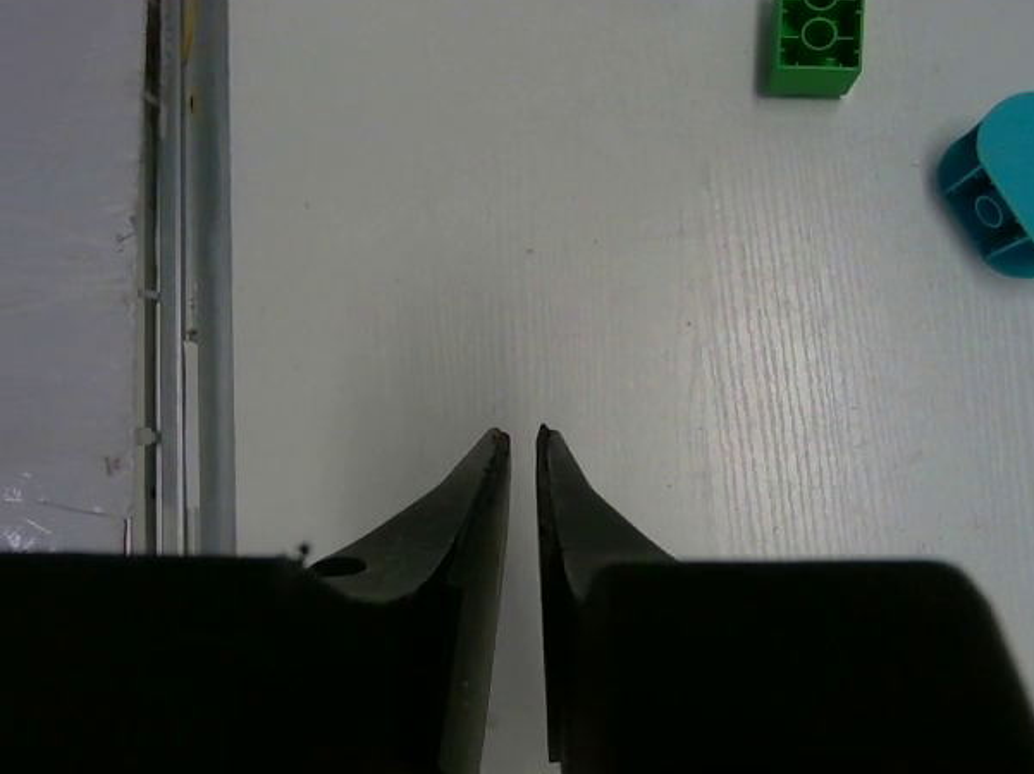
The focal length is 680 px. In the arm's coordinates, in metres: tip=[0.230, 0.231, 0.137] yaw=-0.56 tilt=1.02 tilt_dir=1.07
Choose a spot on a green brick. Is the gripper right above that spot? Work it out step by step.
Green brick: at (816, 61)
Spot straight below the gripper: (562, 452)
Error right in the image: about 0.100 m
Error up in the image: about 0.153 m
Image right, in the arm's axes = (cos(yaw), sin(yaw)) = (cos(-0.56), sin(-0.56)) = (0.847, -0.531)
Image up, in the arm's axes = (-sin(yaw), cos(yaw)) = (0.531, 0.847)
Move = error right * image right + error up * image up = 0.100 * (0.847, -0.531) + 0.153 * (0.531, 0.847) = (0.166, 0.076) m
Goal = tip + move = (0.230, 0.231) + (0.166, 0.076) = (0.396, 0.307) m
Length of the move = sqrt(0.166^2 + 0.076^2) = 0.183 m
Lined up (within 0.02 m)? 0.183 >= 0.02, so no
